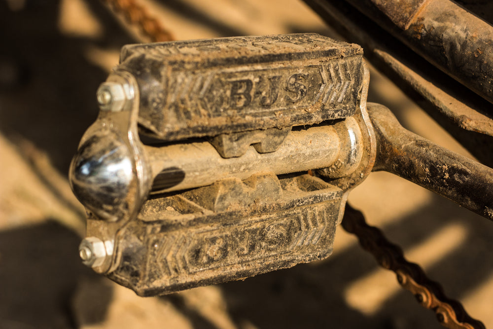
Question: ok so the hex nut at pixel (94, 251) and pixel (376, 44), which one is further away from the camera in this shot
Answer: My answer is pixel (376, 44).

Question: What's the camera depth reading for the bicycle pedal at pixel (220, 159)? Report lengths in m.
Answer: The camera is 0.316 m from the bicycle pedal at pixel (220, 159).

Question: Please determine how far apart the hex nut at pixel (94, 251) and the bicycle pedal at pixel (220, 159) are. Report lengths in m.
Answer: About 0.058 m.

